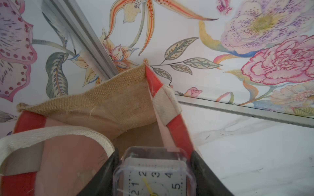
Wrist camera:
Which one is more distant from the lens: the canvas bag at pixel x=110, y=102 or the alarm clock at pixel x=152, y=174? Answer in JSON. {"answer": "canvas bag"}
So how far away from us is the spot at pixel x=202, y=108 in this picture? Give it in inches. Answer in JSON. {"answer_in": 13.8}
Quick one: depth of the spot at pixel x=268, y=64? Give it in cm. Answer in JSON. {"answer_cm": 22.1}
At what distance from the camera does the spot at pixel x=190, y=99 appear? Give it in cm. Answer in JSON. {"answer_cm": 37.9}
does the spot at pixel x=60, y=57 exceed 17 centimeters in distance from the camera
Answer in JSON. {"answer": true}
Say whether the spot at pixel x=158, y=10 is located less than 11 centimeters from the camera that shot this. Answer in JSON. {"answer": false}
